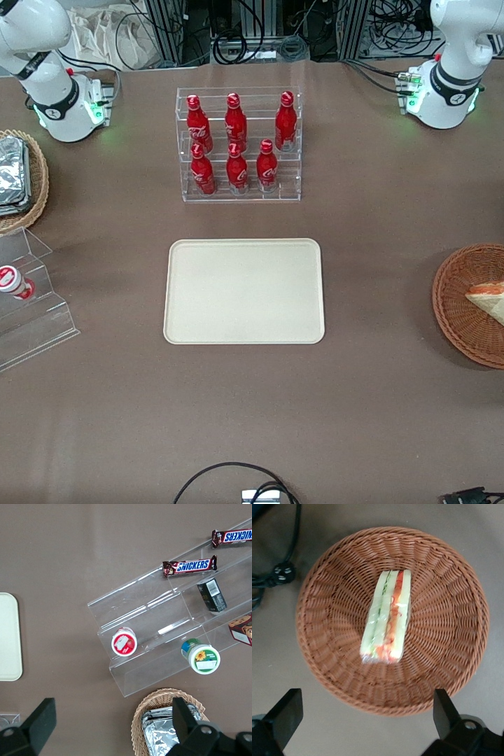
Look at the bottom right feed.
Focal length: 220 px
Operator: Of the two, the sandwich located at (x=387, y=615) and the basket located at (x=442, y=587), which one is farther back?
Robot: The basket, by depth.
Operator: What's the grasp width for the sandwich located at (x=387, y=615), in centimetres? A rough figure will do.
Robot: About 5 cm, judging by the image.
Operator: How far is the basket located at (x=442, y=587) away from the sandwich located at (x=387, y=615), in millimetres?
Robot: Straight line: 124 mm.
